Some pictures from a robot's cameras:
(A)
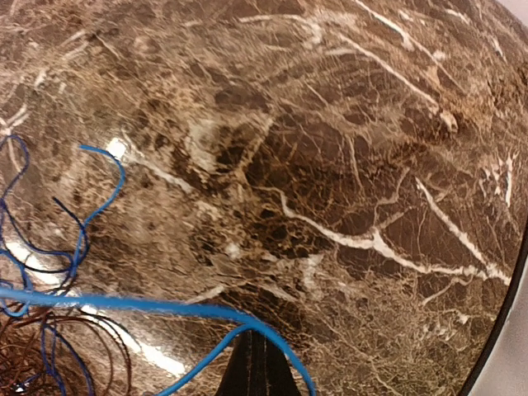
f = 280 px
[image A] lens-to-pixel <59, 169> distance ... 15 cm.
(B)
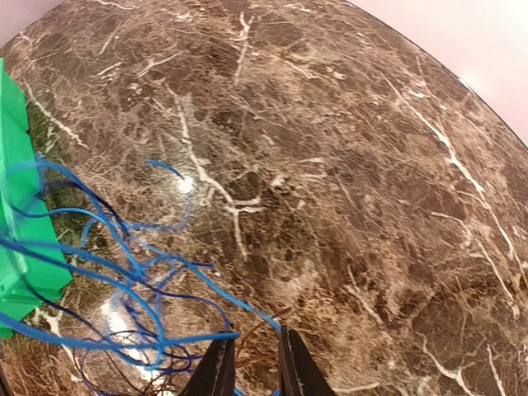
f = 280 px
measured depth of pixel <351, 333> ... 21 cm.
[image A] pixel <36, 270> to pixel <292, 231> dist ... 17 cm.
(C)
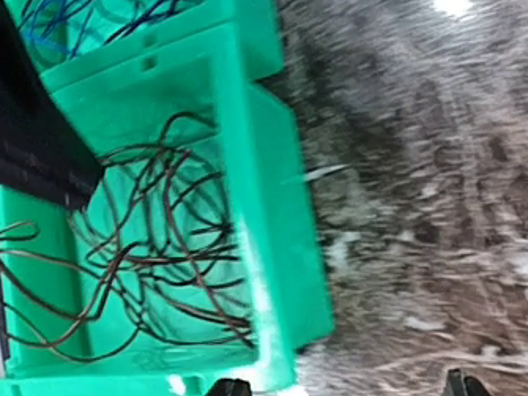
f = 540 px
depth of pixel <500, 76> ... 21 cm.
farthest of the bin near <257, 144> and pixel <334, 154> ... Pixel <334, 154>.
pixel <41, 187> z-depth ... 14 cm.
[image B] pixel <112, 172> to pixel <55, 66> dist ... 28 cm.
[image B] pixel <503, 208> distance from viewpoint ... 24 cm.
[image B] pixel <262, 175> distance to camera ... 27 cm.
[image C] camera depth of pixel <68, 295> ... 28 cm.
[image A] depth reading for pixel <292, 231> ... 15 cm.
